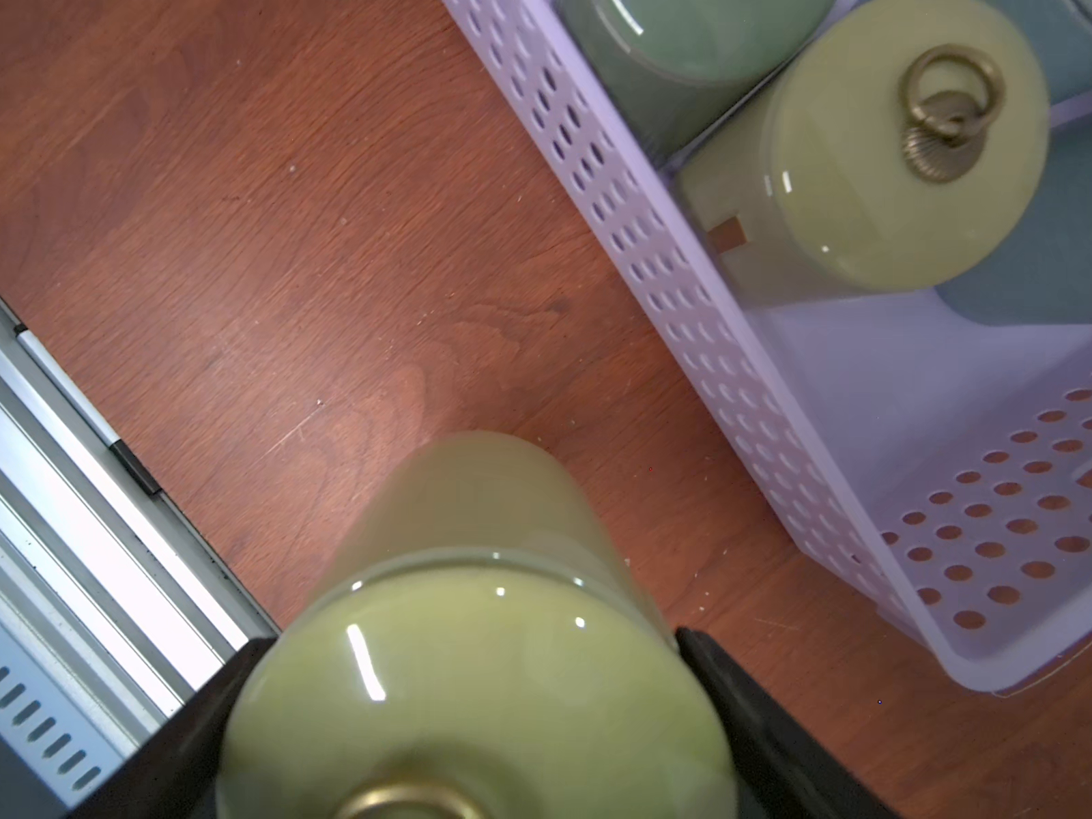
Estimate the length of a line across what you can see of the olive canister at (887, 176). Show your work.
Real size ≈ 7.6 cm
Opposite edges: (792, 63), (966, 269)
Apparent size = √((966 - 792)² + (269 - 63)²) = 270 px
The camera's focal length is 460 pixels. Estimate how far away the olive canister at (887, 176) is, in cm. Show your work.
Distance = focal length × real size / apparent size = 460 × 7.6 / 270 = 12.9 cm
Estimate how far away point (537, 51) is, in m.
0.15
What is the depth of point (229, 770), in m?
0.07
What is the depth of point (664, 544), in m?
0.23
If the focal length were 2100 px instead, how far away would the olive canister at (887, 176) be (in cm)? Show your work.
Distance = focal length × real size / apparent size = 2100 × 7.6 / 270 = 59.1 cm
